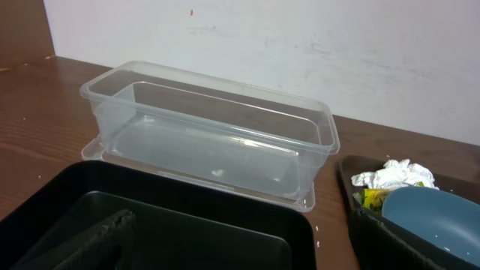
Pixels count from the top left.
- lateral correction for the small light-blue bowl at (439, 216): Right
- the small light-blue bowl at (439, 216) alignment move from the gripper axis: 26.3 centimetres right, 16.6 centimetres down
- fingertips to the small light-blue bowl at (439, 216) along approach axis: 17.1 centimetres
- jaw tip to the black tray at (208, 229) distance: 19.9 centimetres
